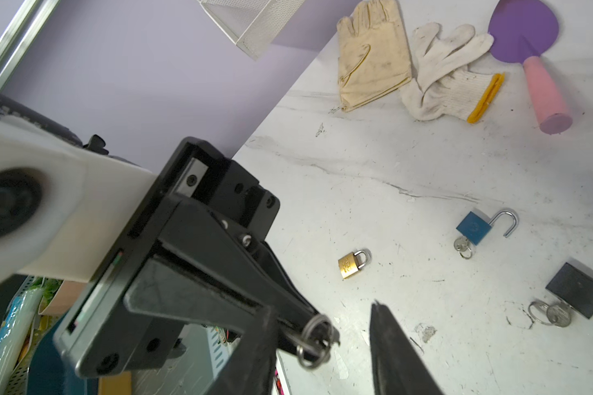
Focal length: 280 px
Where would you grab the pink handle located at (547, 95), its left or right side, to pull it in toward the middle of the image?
left
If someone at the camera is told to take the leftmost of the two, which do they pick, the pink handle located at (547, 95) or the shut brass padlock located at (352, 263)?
the shut brass padlock
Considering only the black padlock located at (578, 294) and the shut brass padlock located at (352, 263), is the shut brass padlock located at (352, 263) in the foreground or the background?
the background
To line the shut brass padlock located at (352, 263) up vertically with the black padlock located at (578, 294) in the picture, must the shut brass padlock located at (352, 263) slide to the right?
yes
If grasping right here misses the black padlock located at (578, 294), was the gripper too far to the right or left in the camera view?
left
